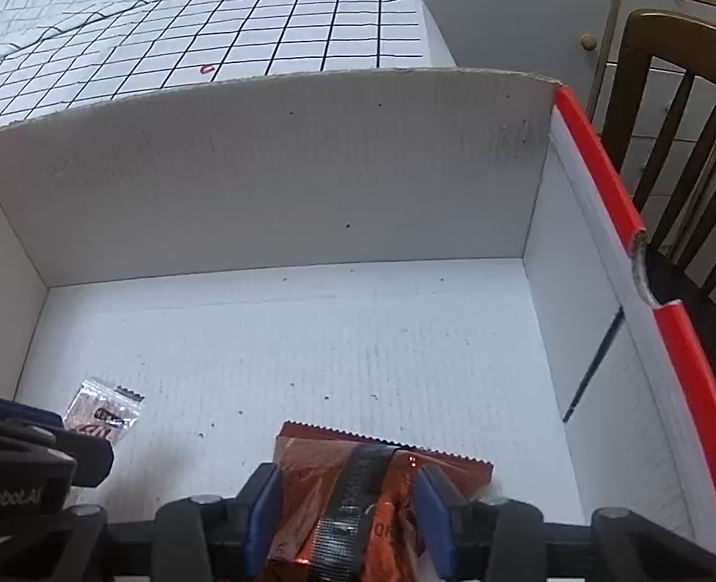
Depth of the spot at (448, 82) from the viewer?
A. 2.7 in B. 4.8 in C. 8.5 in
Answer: C.
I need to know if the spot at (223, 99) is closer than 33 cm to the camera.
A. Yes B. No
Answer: A.
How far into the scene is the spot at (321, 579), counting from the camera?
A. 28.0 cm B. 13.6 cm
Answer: B.
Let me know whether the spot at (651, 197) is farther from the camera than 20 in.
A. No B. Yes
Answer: B.
